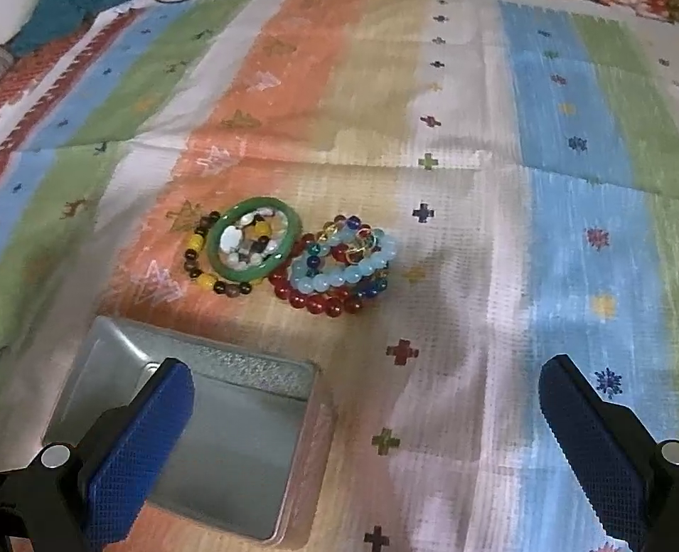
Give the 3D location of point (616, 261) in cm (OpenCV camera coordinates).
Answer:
(20.9, -0.8, 28.4)

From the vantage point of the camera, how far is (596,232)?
29.8 cm

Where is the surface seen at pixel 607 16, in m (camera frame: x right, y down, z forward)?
(0.418, -0.406, 0.503)

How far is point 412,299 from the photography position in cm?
28.8

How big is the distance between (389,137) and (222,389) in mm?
253

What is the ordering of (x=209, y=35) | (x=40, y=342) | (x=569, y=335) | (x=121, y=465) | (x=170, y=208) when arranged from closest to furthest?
1. (x=121, y=465)
2. (x=569, y=335)
3. (x=40, y=342)
4. (x=170, y=208)
5. (x=209, y=35)

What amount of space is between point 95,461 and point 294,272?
240mm

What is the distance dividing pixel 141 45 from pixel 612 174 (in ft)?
2.127

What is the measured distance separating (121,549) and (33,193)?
381mm

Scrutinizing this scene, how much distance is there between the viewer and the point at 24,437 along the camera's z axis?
9.61 inches

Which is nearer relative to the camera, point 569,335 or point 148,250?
point 569,335

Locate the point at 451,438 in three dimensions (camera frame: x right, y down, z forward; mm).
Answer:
(61, 92, 228)

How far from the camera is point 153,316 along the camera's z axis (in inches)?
11.91

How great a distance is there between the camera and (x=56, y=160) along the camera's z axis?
1.379ft

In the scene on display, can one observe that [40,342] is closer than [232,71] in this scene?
Yes

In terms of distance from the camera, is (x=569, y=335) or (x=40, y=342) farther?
(x=40, y=342)

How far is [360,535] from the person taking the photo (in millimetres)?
208

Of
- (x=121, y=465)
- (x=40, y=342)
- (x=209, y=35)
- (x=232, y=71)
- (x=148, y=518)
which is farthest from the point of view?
(x=209, y=35)

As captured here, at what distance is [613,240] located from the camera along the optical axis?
293 mm

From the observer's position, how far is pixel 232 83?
1.486 feet

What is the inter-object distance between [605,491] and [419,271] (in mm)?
236

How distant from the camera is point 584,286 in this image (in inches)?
10.95

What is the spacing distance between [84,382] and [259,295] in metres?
0.138
